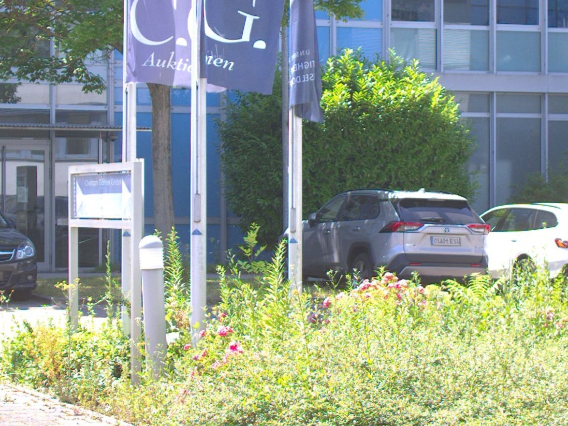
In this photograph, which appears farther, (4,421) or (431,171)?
(431,171)

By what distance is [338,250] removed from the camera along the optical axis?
25.7m

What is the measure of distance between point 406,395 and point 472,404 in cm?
48

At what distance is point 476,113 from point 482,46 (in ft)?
13.8

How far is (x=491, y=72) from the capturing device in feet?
117

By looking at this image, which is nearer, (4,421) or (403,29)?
(4,421)

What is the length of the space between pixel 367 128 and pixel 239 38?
1872 cm

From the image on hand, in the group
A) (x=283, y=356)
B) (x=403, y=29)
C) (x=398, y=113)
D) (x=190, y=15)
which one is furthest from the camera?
(x=403, y=29)

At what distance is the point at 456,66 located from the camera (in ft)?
116

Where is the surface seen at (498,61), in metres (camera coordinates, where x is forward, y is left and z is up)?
(35.65, -4.60, 3.22)

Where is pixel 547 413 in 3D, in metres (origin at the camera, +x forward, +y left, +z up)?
(6.38, -1.01, -0.76)

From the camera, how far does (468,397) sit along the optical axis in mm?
7202

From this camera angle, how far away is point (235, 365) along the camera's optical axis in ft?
31.5

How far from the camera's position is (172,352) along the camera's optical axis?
11366mm

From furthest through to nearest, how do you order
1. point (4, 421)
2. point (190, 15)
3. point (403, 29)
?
point (403, 29) > point (190, 15) > point (4, 421)

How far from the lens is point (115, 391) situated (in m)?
11.7

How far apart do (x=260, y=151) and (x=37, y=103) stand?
4664mm

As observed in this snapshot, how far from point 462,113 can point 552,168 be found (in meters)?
5.99

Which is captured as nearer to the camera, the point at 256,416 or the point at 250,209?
the point at 256,416

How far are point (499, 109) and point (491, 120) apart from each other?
13.8 inches

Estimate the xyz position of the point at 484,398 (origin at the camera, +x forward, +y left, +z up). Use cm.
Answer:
(755, -91, -83)

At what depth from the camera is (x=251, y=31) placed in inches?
450

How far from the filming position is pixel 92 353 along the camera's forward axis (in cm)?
1233
